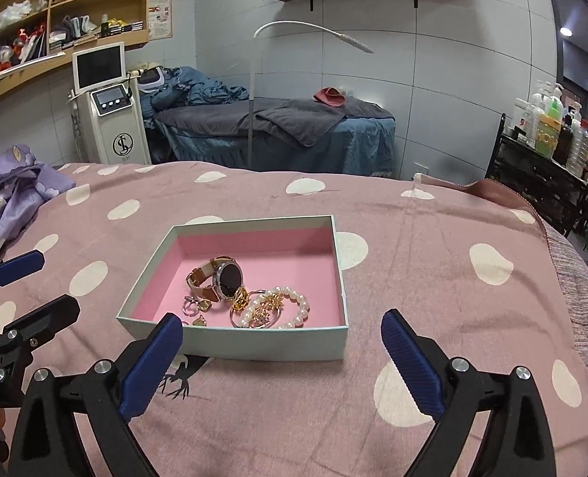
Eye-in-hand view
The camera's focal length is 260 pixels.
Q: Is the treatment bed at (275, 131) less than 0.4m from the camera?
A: No.
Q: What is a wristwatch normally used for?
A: It is worn on the wrist to tell the time.
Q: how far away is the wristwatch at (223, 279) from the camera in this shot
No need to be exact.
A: I'd estimate 0.24m.
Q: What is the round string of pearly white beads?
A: It looks like a pearl bracelet.
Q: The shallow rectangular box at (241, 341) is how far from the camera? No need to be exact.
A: Estimated at 0.18m.
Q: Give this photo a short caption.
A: Robot grippers near an open jewelry box
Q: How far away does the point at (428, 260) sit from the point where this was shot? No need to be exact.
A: Roughly 0.27m from the viewpoint.
